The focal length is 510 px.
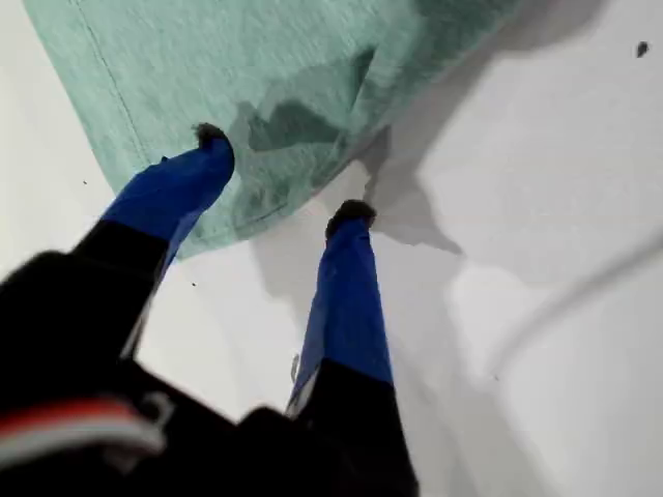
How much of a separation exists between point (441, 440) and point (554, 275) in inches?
2.95

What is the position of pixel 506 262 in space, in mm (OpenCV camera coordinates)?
(53, 4, 153)

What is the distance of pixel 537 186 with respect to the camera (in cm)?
14.2

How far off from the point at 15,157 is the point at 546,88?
23.5 centimetres

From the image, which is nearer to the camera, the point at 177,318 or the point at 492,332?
the point at 492,332

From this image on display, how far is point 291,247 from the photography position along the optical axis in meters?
0.18

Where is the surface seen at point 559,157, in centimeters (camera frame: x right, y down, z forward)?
(6.2, -2.4, 13.7)

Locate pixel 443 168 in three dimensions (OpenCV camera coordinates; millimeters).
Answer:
(34, -24, 151)

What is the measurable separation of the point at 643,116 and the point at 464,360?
3.50 inches

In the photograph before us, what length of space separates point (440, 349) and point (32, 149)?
203 mm

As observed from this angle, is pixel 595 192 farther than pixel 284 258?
No

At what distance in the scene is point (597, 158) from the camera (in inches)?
5.23

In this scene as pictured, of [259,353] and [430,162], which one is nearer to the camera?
[430,162]

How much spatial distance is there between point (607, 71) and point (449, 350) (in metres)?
0.09

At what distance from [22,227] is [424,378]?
8.39 inches

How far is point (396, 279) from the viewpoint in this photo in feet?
0.56

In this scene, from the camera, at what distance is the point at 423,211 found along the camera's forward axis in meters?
0.16

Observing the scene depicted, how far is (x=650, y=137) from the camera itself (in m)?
0.13

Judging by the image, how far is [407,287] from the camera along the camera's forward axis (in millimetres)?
170

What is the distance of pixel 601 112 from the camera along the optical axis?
129mm

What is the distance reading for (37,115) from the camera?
22.7cm
